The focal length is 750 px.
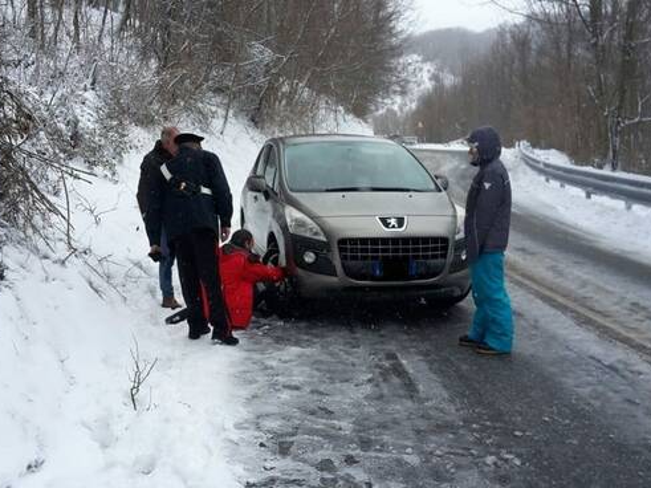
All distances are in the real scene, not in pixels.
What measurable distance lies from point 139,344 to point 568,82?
3083 cm

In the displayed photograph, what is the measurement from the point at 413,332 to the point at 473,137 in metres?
1.80

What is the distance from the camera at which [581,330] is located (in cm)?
672

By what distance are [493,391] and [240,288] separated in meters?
2.50

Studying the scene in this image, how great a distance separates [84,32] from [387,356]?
10.9 m

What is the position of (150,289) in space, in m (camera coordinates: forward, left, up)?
(7.66, 1.80, -0.47)

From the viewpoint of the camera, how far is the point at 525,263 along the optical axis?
33.0 feet

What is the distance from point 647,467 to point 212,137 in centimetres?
1749

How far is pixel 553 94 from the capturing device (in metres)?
43.5

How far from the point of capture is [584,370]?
569 cm

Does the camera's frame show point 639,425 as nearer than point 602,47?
Yes

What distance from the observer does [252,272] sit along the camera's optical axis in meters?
6.71

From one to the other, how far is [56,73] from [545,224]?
897 cm

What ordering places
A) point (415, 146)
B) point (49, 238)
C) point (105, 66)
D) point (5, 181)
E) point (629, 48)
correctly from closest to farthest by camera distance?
point (5, 181) < point (49, 238) < point (105, 66) < point (629, 48) < point (415, 146)

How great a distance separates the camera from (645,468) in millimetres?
4128

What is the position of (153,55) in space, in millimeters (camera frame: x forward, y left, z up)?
(17563, 4068, 4460)

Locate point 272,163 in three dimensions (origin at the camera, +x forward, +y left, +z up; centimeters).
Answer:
(867, 61, 93)

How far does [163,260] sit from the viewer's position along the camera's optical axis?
23.5ft

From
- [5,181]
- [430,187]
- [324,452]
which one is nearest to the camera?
[324,452]

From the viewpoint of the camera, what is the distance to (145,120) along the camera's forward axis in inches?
616

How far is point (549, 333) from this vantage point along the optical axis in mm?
6673

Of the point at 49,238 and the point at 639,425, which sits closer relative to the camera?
the point at 639,425

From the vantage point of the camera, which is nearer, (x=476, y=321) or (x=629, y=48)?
(x=476, y=321)
